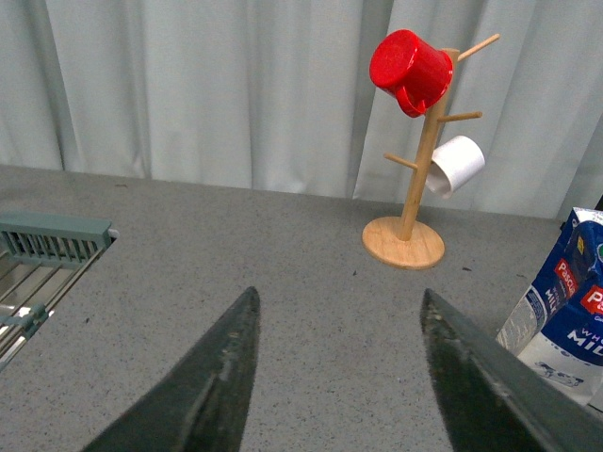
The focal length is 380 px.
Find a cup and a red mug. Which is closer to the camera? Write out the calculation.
Cup: pixel (457, 160), depth: about 52.0 cm
Red mug: pixel (413, 71), depth: about 40.4 cm
Comparison: 40.4 < 52.0
Answer: red mug
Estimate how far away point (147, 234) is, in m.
0.591
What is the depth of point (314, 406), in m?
0.370
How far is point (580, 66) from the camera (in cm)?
56.6
